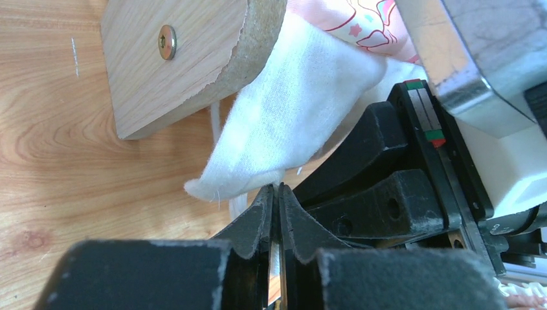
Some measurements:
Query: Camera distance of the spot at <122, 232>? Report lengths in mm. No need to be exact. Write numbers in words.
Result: one hundred seventy-one millimetres
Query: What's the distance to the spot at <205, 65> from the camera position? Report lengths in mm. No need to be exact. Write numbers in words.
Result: eighty-five millimetres
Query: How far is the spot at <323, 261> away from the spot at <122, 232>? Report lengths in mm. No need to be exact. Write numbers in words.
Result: one hundred seventy millimetres
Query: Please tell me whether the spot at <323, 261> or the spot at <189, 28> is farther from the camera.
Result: the spot at <189, 28>
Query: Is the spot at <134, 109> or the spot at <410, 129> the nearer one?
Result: the spot at <410, 129>
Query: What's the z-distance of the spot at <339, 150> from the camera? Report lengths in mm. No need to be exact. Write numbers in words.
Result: one hundred thirty-two millimetres
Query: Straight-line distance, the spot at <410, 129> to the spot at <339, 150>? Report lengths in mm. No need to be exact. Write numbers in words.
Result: thirty-five millimetres
